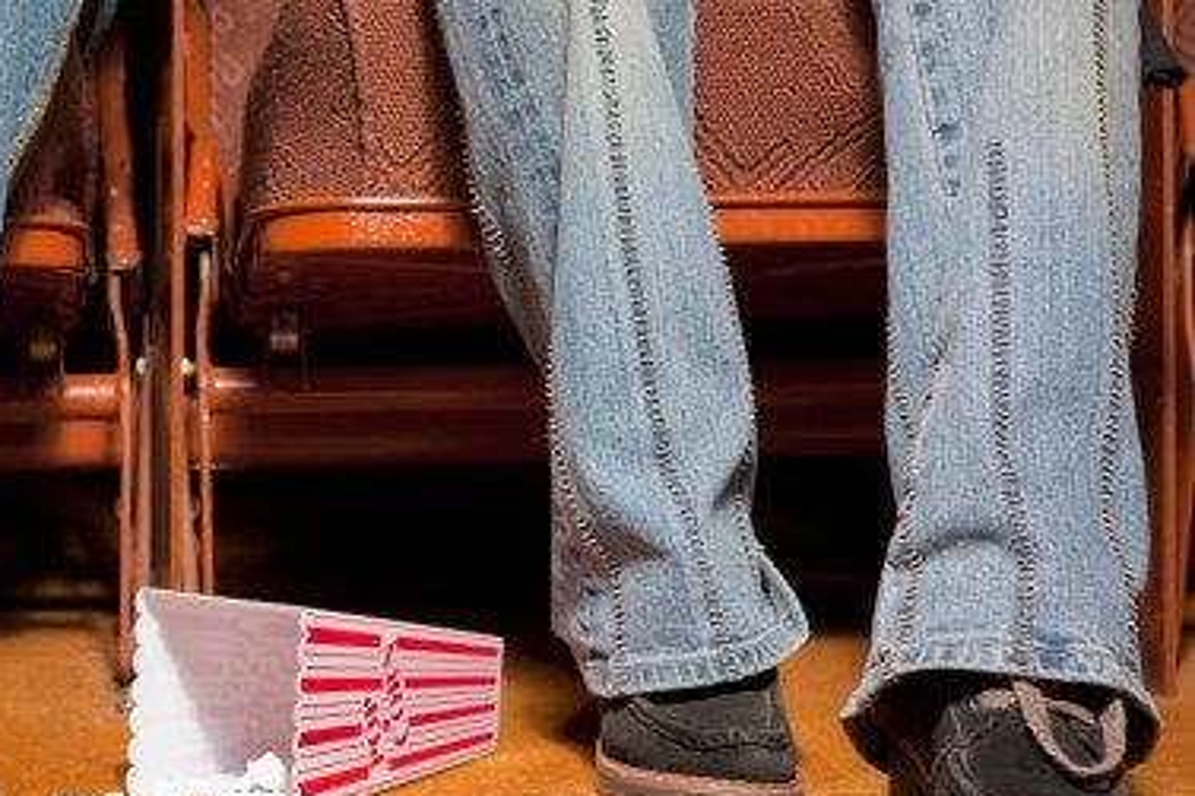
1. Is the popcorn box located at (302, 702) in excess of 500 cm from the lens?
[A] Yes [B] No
[B] No
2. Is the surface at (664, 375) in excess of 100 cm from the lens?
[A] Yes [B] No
[A] Yes
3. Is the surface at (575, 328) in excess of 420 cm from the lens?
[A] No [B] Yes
[A] No
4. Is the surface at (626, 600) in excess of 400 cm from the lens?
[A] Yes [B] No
[B] No
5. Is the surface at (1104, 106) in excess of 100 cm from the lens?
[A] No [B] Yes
[B] Yes
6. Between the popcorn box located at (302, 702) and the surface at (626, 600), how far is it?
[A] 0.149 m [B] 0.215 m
[B] 0.215 m
